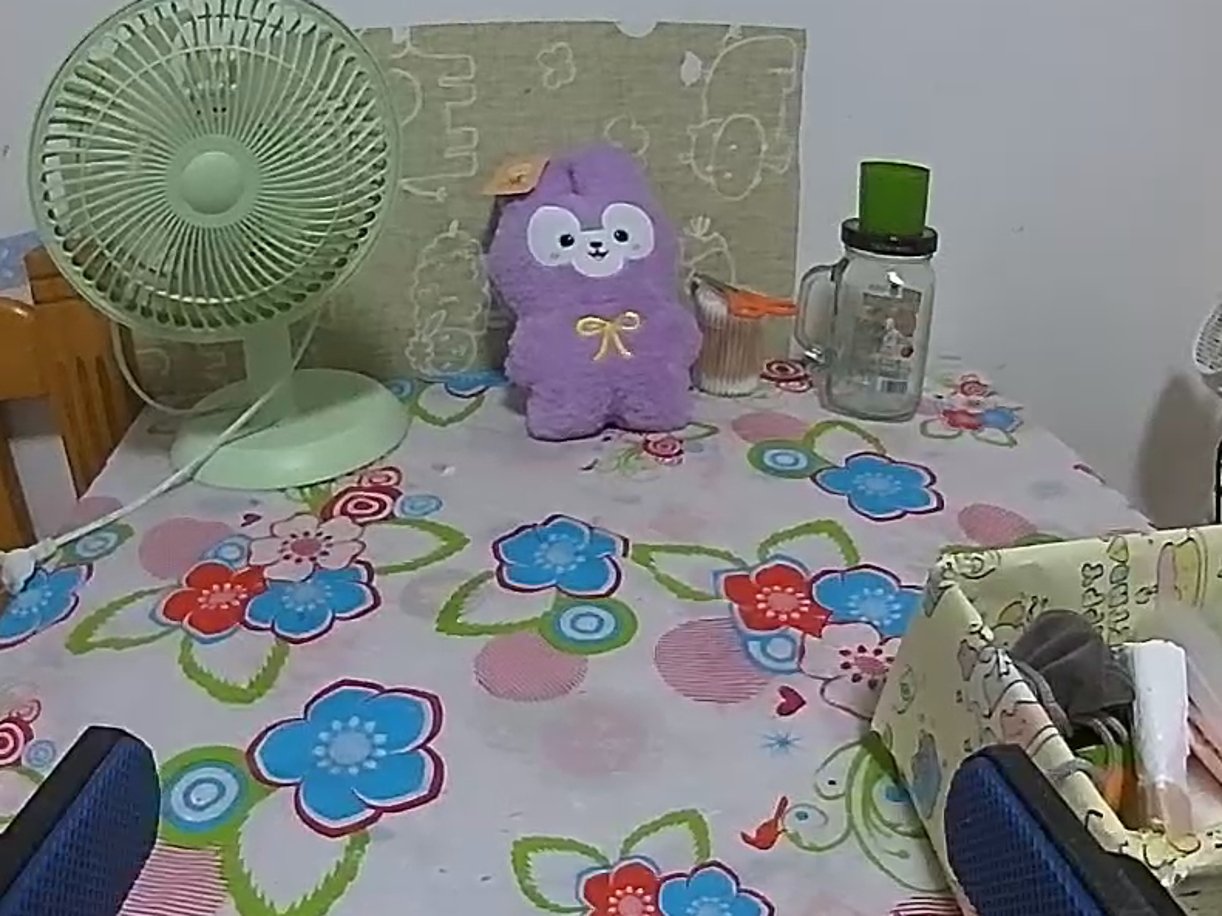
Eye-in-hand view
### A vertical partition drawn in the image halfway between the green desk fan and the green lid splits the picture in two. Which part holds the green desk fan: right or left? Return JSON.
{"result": "left"}

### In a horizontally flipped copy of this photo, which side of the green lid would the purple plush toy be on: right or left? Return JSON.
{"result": "right"}

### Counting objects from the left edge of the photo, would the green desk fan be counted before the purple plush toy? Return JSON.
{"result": "yes"}

